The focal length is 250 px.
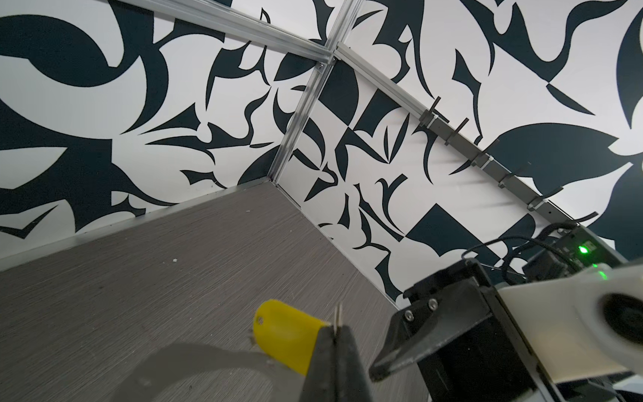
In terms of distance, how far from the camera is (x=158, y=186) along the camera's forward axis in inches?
22.55

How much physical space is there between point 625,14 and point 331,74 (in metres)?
0.61

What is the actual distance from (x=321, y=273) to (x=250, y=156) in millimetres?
387

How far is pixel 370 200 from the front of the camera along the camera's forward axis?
0.77 meters

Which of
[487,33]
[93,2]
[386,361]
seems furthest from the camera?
[487,33]

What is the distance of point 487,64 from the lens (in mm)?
543

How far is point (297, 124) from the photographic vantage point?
0.81 meters

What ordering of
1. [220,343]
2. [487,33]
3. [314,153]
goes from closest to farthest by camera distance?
[220,343] → [487,33] → [314,153]

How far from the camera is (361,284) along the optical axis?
74.2cm

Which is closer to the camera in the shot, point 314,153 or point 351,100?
point 351,100

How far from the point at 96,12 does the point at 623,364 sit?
551 millimetres

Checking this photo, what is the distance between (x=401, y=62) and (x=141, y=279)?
72.8cm

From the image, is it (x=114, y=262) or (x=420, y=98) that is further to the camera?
(x=420, y=98)

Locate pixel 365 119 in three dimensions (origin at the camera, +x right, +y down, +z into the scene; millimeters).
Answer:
(129, -221, 716)

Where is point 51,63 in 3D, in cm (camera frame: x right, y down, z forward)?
(-33.5, -16.0, 32.5)

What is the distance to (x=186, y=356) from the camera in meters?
0.43

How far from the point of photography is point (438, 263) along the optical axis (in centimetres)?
71.5

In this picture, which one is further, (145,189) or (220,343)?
(145,189)

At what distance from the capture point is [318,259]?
0.73 meters

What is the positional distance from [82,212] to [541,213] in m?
0.94

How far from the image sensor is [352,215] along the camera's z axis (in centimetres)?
82.0

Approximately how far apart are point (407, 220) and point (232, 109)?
546 mm

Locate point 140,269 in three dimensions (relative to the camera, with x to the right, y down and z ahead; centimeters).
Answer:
(-33.9, 12.0, 48.7)
